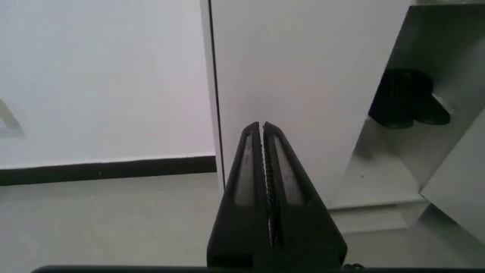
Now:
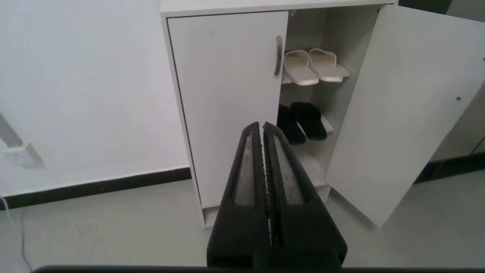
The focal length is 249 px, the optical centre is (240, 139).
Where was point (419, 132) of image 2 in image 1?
out of view
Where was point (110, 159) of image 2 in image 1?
[109, 134]
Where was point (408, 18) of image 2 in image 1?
out of view
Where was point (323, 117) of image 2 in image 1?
[437, 92]
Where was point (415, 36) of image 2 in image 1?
out of view
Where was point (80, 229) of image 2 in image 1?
[62, 224]
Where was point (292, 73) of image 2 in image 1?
out of view
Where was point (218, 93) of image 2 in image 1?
out of view
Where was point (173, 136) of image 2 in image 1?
[196, 107]
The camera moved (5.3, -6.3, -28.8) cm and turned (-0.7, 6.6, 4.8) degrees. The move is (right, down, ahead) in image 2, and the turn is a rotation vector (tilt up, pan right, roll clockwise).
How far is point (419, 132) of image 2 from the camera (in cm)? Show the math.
In image 1: out of view, so can't triangulate
Estimated depth ≈ 53.9 cm
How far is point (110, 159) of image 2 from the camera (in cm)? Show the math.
In image 1: (109, 134)
Lens distortion: small
Without the rotation = (109, 134) rotated by (0.7, -6.6, -4.8) degrees = (70, 144)
Parallax in x = 70 − 110 = -40 px
Pixels from centre = 70 − 240 = -170 px
Depth = (focal length × move right − pixels from centre × move ahead) ÷ parallax = (249 × 5.3 − (-170) × (-28.8)) ÷ (-40) = (1319.7 − 4896) ÷ (-40) = -3576.3 ÷ (-40) = 89.4 cm
